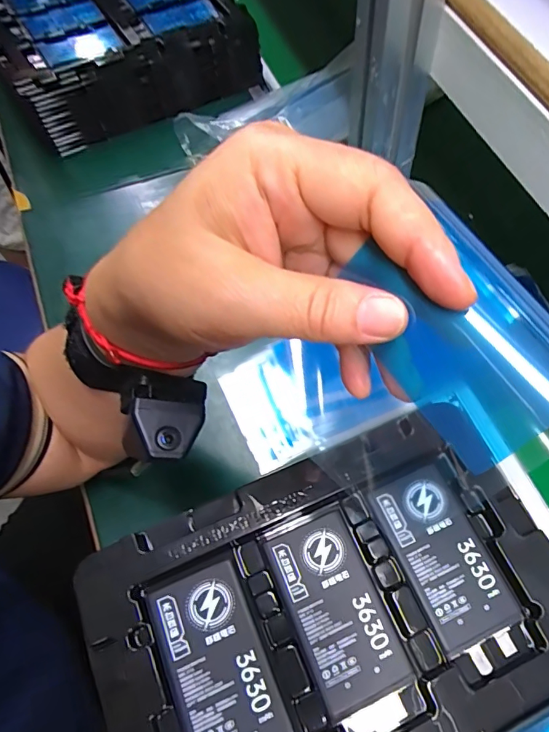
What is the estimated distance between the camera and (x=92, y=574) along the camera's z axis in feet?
0.726

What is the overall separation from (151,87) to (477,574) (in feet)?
1.975

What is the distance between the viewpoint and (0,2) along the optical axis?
0.618 metres

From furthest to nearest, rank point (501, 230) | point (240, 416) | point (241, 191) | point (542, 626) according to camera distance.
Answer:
point (501, 230) > point (240, 416) > point (542, 626) > point (241, 191)

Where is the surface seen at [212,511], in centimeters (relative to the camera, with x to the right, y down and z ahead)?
(-3.1, 7.8, 23.8)

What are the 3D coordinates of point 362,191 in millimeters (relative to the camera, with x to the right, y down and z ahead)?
(26, -47, 132)

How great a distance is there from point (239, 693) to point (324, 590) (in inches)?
2.26

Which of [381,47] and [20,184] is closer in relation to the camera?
[381,47]

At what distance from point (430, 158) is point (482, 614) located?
576 millimetres

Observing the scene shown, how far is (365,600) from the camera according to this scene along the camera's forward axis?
20.2cm

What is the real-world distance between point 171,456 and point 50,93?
1.596 ft

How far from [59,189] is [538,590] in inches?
24.10

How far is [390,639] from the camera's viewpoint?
0.632ft

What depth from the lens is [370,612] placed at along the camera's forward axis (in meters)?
0.199

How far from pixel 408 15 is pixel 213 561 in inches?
13.05

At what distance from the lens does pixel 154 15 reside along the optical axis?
598 millimetres

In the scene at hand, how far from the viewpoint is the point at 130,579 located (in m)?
0.216

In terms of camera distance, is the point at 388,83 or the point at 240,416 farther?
the point at 240,416

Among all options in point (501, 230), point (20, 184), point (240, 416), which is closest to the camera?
point (240, 416)

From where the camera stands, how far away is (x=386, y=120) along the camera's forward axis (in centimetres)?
34.8

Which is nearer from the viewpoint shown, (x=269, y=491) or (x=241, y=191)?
(x=241, y=191)

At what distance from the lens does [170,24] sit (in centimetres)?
58.7

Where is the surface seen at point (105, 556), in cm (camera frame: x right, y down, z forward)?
(-8.1, 9.5, 22.5)
